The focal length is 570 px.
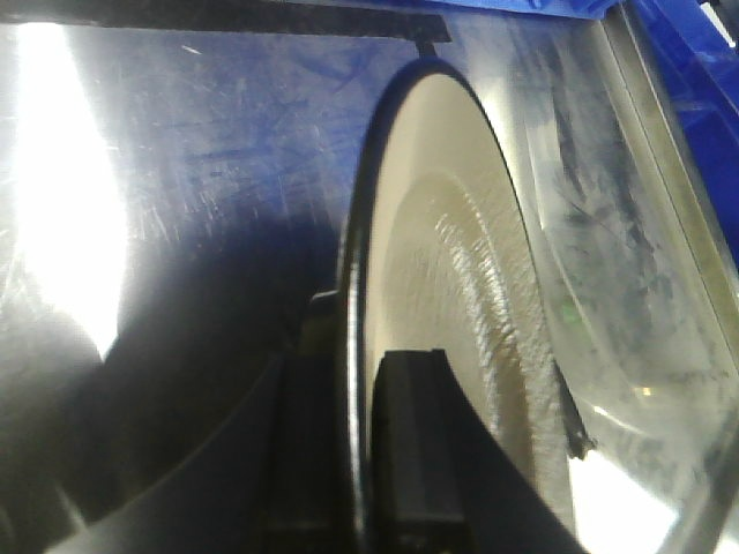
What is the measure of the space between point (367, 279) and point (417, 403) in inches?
0.89

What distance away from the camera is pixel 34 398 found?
15.1cm

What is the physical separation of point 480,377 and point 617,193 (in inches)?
12.14

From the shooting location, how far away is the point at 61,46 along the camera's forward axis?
0.587ft

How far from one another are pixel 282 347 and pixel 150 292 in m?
0.051

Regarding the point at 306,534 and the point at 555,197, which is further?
the point at 555,197

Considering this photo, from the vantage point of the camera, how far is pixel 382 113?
0.125m

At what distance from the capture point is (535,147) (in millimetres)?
387

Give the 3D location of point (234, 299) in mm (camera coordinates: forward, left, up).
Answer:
(195, 42, -16)

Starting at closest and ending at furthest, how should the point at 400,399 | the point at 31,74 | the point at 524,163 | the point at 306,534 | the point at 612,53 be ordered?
1. the point at 306,534
2. the point at 400,399
3. the point at 31,74
4. the point at 524,163
5. the point at 612,53

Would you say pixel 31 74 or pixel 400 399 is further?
pixel 31 74

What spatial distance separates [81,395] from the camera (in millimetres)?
158

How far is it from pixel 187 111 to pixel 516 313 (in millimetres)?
155

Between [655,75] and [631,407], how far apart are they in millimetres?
375

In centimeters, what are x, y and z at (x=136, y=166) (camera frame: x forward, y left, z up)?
(18.4, 7.2, 2.8)

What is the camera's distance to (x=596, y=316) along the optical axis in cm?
40.4

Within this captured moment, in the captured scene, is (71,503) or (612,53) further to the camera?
(612,53)

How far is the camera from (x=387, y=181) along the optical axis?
128mm

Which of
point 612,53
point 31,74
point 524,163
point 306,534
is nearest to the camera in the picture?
point 306,534

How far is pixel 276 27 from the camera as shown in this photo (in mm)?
238

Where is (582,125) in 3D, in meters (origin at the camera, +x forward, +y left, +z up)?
(0.464, -0.182, 0.103)

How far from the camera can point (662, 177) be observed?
571 mm

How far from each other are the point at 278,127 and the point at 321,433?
6.28 inches
